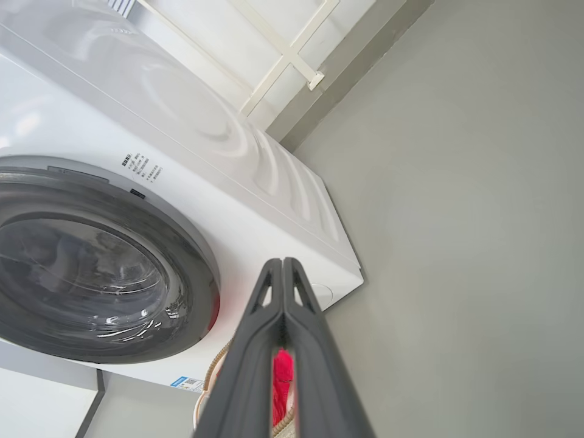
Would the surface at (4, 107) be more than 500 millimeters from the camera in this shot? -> Nope
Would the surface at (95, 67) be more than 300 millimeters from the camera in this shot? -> Yep
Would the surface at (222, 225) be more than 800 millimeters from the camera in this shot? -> Nope
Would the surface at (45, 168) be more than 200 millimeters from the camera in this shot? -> Yep
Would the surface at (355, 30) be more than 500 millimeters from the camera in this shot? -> Yep
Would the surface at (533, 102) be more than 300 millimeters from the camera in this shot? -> Yep
